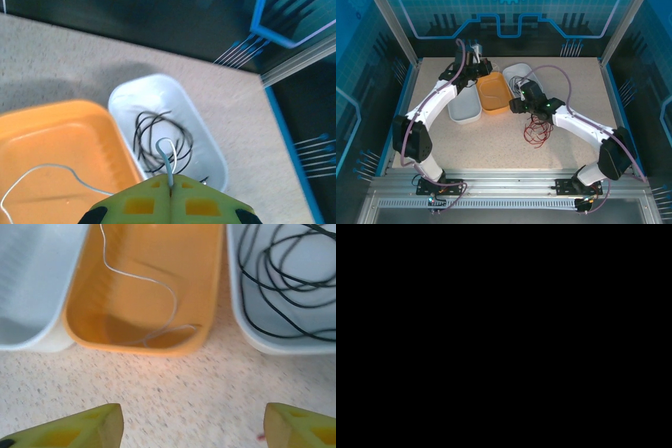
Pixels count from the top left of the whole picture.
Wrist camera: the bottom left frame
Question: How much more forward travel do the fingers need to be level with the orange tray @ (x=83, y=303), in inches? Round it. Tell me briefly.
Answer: 7 in.

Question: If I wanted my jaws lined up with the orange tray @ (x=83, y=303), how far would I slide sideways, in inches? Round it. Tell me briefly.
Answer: Looks like 5 in to the left.

